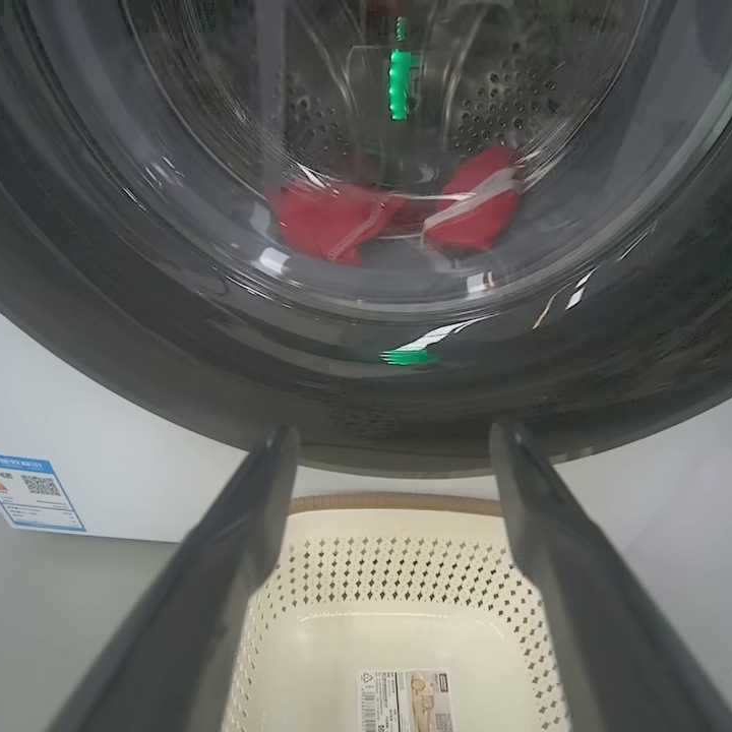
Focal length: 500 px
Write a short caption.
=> A gripper reaches toward a washing machine with a cream basket below.
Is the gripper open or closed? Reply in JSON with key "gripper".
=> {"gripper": "open"}
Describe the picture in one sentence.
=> Two gripper fingers extend in front of a white front-loading machine with red fabric items visible behind its round glass door, and a cream perforated basket sits below.
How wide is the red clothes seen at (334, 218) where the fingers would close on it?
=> I'd estimate 66 mm.
